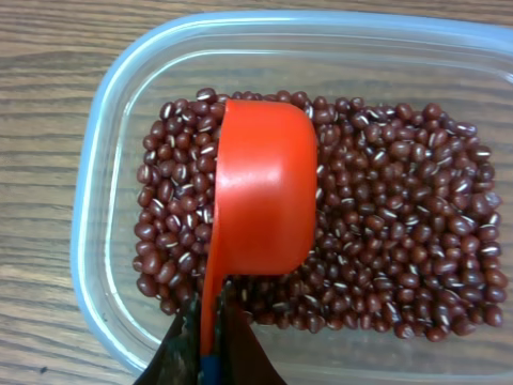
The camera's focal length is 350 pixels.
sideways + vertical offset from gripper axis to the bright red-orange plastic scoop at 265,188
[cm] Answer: 1.3 cm to the right / 3.1 cm up
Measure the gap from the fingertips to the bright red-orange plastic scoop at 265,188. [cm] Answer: ~3.8 cm
